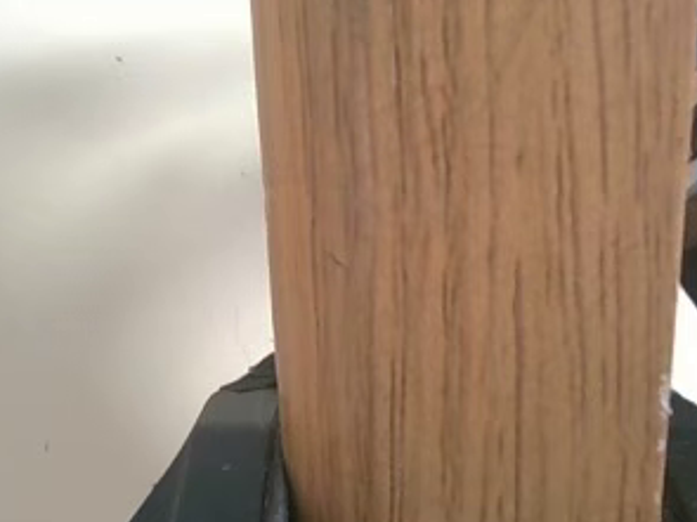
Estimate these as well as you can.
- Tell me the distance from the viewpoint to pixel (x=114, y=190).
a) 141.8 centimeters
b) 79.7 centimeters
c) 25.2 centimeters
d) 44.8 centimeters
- c)
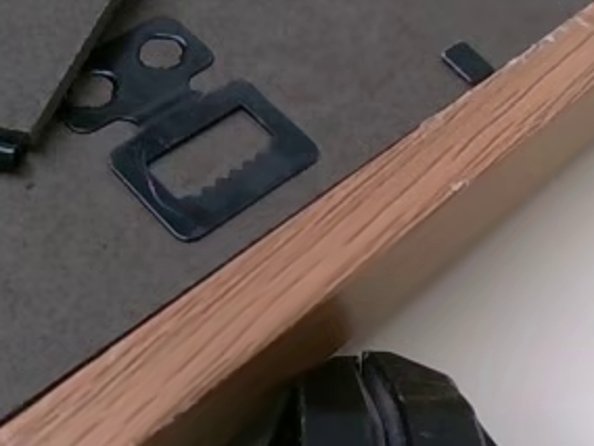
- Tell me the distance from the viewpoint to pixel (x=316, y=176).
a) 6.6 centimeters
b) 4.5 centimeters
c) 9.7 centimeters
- c)
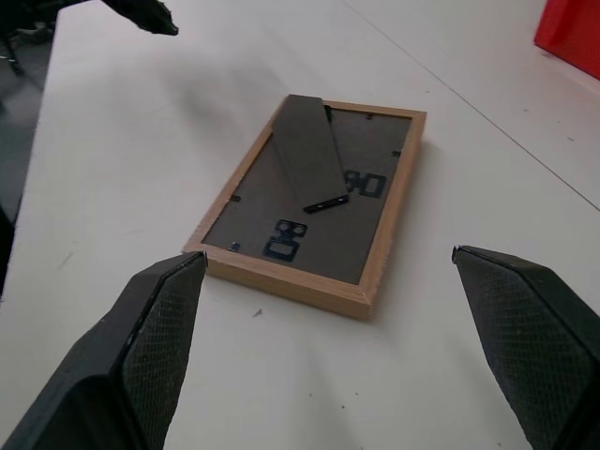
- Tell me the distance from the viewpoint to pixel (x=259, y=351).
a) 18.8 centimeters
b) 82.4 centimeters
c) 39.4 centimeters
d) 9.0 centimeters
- a)
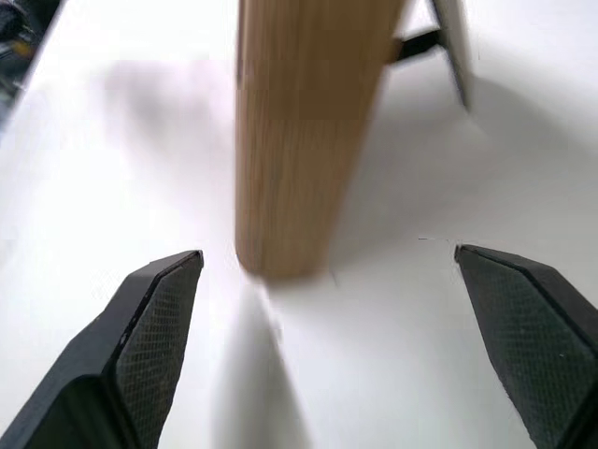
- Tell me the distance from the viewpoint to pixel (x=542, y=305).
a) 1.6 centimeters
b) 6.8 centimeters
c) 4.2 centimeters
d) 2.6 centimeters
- b)
